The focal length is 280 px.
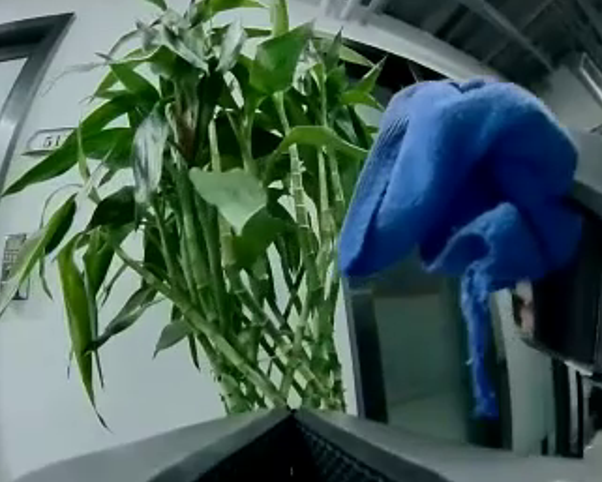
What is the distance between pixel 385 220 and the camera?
105 mm

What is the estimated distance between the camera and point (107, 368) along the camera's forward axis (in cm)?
59.8

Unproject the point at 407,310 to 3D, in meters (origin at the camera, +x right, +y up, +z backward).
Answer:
(0.414, -0.262, -1.031)

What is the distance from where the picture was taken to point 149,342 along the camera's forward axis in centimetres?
66.0

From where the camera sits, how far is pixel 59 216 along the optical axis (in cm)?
23.5

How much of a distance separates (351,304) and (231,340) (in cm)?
60.7

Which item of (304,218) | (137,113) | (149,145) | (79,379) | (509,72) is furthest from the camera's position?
(509,72)

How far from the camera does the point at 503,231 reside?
92mm

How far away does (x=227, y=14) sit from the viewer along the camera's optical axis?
4.106 feet

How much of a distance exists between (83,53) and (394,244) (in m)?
1.48

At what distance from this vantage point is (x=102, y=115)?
1.356 feet

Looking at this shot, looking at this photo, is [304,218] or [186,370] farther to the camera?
[186,370]

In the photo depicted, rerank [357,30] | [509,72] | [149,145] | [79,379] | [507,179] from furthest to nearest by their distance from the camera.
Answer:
1. [509,72]
2. [357,30]
3. [79,379]
4. [149,145]
5. [507,179]

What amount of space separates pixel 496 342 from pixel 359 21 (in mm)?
2054

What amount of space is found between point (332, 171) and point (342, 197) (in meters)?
0.05

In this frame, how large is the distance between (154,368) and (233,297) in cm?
49.5

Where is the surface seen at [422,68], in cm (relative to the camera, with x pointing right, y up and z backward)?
(77.2, 110.6, -160.6)

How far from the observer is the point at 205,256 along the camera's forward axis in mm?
352

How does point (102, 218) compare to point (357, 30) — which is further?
point (357, 30)

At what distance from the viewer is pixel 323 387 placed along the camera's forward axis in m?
0.38

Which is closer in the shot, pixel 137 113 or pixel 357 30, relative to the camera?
pixel 137 113

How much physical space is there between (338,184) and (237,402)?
35.8 centimetres

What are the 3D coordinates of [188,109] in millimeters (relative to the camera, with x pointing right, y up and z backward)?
(-132, 159, -311)
